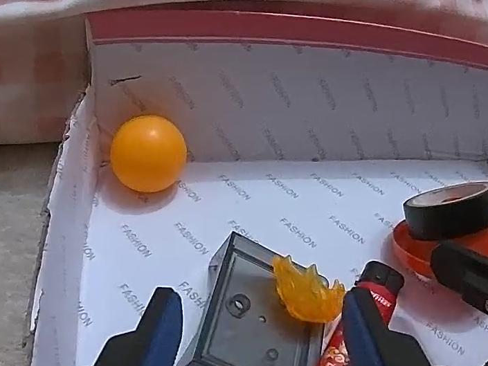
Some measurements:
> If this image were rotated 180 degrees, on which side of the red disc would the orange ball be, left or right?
Right
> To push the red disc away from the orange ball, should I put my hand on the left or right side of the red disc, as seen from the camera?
Left
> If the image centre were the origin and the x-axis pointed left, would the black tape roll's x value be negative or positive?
Negative
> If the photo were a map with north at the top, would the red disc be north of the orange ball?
No
